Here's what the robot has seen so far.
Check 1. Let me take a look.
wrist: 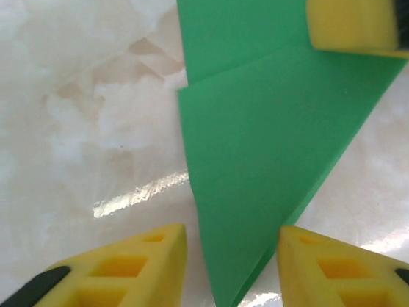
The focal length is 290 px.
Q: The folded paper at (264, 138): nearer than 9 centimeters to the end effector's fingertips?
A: Yes
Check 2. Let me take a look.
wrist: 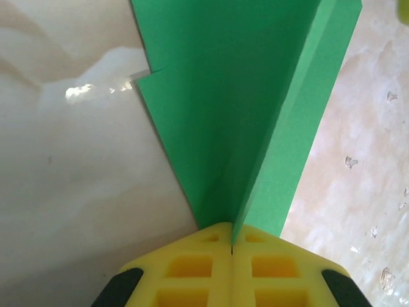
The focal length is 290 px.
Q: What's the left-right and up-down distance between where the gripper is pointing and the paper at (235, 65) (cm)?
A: 0.1 centimeters right and 5.1 centimeters up.
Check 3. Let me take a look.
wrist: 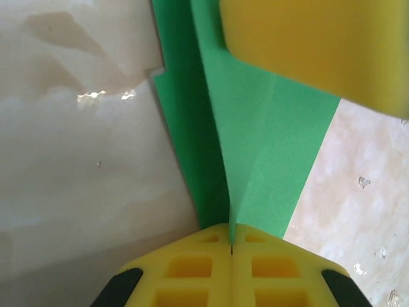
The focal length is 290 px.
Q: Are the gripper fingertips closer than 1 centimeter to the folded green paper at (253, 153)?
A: No
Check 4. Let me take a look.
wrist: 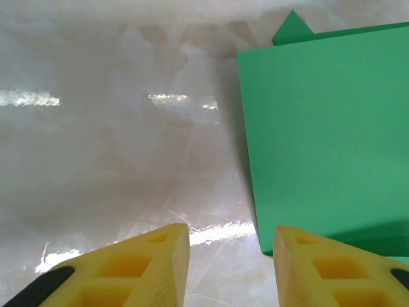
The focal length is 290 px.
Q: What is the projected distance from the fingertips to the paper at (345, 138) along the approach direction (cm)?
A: I'd say 4.0 centimeters.
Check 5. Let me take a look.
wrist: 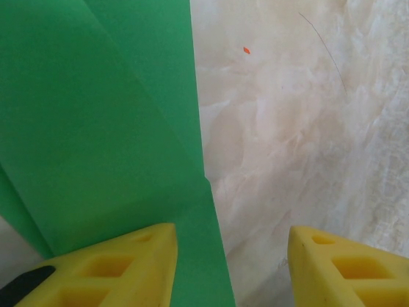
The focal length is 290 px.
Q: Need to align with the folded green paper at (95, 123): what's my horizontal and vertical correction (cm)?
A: About 3.2 centimeters left and 4.5 centimeters up.
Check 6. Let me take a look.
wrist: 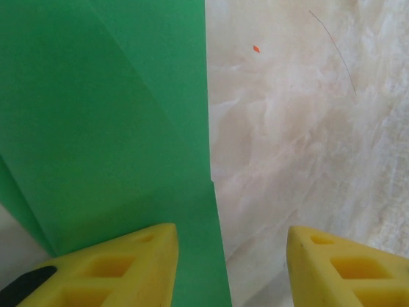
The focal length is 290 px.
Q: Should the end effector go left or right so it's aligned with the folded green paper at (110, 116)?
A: From what I can see, left.
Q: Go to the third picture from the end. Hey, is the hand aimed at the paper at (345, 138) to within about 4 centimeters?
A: No
